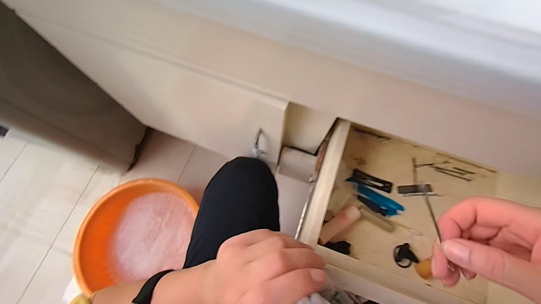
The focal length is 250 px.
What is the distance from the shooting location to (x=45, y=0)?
337 mm

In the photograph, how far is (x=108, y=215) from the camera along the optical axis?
2.429 ft

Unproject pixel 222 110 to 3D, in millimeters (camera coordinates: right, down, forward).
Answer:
(-180, -158, 931)

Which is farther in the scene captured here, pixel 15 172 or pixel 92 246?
pixel 15 172

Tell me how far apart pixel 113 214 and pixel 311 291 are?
0.771m

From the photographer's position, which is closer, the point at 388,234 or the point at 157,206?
the point at 388,234

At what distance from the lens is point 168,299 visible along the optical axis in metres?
0.273

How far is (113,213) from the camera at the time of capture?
0.745 metres

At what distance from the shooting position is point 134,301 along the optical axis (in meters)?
0.274

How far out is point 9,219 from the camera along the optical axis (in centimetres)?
95.1

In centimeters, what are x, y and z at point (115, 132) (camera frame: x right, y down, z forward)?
(-48.2, -6.1, 76.8)

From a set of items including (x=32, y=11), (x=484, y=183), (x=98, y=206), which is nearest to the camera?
(x=32, y=11)

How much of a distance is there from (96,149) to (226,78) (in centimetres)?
47.0

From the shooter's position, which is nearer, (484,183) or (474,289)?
(474,289)

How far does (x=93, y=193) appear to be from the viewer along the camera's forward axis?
33.23 inches

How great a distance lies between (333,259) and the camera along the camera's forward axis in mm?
299

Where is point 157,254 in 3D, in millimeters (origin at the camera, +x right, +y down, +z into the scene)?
(-342, 312, 748)

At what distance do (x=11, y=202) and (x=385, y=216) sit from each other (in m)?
1.254

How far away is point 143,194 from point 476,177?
32.42 inches

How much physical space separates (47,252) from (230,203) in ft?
2.438

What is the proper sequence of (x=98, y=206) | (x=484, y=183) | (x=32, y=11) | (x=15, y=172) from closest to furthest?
(x=32, y=11), (x=484, y=183), (x=98, y=206), (x=15, y=172)

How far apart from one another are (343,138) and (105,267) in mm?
782

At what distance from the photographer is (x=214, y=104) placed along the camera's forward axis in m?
0.897
